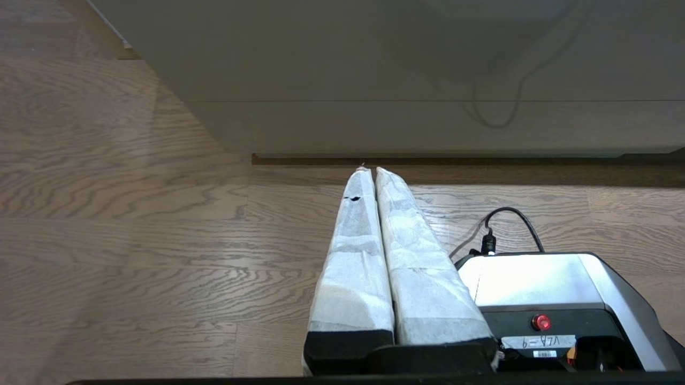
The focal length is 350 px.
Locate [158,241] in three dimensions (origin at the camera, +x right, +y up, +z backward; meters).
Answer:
(-0.489, -0.115, -0.929)

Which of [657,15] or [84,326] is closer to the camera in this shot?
[657,15]

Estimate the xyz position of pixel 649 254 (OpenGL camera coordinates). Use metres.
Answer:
(0.802, -0.143, -0.887)

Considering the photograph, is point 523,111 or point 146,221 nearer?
point 523,111

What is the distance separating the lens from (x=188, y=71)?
54.5 centimetres

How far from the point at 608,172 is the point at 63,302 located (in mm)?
1498

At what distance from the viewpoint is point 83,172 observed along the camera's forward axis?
38.81 inches

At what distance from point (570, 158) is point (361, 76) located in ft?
2.416

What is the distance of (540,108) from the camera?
0.647 meters

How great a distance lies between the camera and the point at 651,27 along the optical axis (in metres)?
0.460

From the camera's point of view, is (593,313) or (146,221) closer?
(593,313)

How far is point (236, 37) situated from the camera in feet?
1.537

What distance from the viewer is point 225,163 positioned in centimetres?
98.1

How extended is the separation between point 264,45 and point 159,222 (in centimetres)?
66.0

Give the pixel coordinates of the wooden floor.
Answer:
[133, 241]

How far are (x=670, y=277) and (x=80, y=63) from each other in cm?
177.7

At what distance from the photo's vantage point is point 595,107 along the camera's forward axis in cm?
64.0

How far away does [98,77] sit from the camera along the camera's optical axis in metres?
1.062
